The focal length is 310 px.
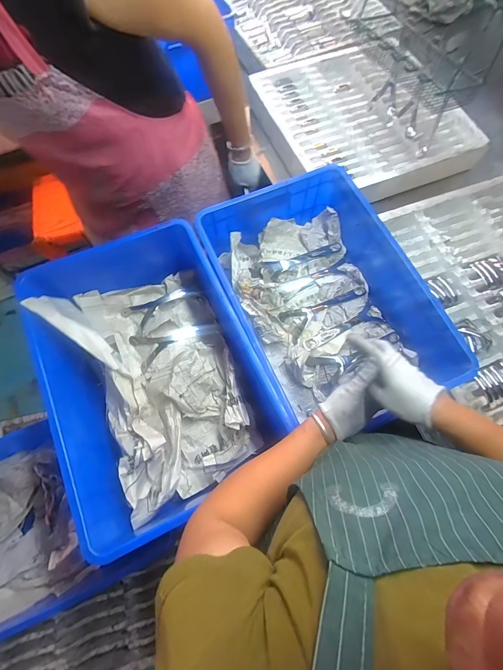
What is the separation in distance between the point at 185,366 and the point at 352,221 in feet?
1.630

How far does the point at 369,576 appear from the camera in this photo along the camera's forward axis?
7.90 inches

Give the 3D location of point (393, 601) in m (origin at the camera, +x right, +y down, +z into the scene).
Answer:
(0.087, 0.163, 0.189)

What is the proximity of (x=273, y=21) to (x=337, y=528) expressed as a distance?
1.497m

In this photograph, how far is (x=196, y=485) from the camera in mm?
621

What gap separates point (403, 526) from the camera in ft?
0.762

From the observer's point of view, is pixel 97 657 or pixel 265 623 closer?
pixel 265 623

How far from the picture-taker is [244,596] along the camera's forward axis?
0.710ft

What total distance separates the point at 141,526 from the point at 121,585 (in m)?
0.377

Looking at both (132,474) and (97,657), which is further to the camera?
(97,657)

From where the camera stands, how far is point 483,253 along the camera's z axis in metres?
0.805

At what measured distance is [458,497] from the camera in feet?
0.828

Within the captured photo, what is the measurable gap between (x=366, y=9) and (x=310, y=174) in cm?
90.7

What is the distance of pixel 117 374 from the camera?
591 mm

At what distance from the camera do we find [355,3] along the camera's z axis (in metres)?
1.080

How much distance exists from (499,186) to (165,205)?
2.908 ft

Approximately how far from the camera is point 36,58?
1.293 feet

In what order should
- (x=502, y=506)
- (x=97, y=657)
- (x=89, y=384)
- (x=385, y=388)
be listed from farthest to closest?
1. (x=97, y=657)
2. (x=89, y=384)
3. (x=385, y=388)
4. (x=502, y=506)

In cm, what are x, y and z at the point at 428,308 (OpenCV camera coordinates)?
(33.9, -5.2, 59.4)

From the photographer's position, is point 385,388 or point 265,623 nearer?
point 265,623

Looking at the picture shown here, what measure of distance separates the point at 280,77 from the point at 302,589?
4.137 feet

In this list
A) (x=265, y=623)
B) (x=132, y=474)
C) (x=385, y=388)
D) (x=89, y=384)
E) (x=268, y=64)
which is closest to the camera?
(x=265, y=623)

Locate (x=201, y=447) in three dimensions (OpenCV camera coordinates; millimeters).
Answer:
(-105, 237, 650)
